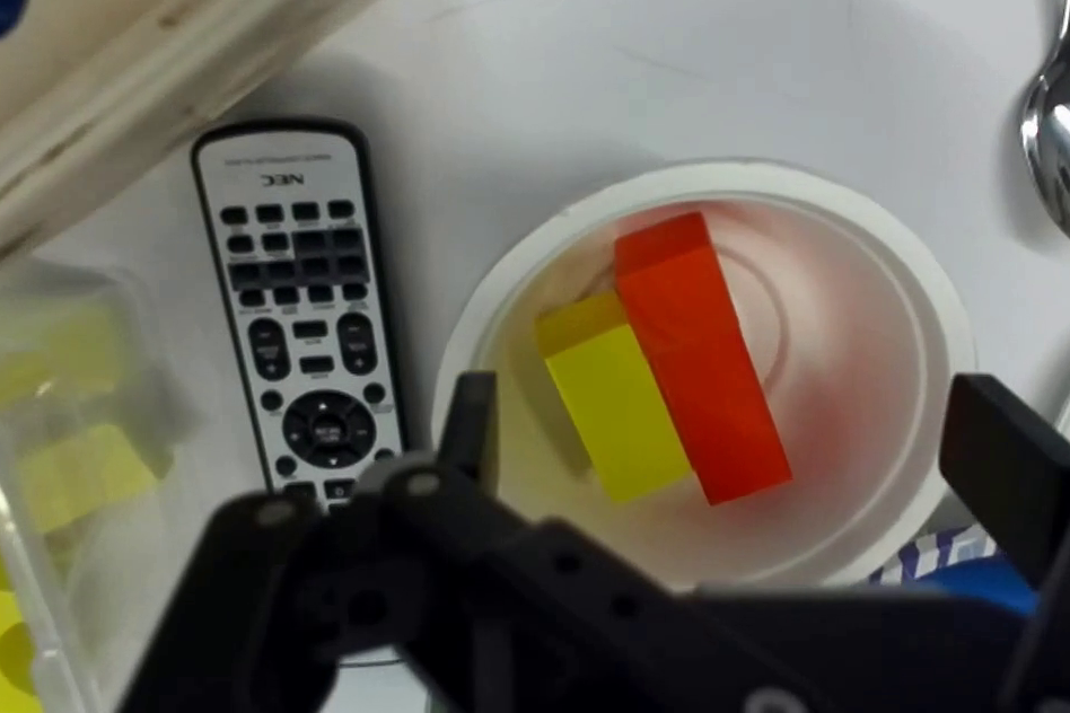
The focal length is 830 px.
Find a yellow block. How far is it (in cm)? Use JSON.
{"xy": [619, 403], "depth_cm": 25.7}
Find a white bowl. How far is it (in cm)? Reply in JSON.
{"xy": [867, 373], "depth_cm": 26.1}
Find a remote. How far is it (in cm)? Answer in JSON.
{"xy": [297, 296], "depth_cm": 25.5}
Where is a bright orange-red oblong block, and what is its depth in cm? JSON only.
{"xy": [703, 363], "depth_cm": 25.2}
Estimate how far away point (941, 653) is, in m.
0.087
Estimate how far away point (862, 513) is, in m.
0.261
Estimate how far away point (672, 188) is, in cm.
20.2
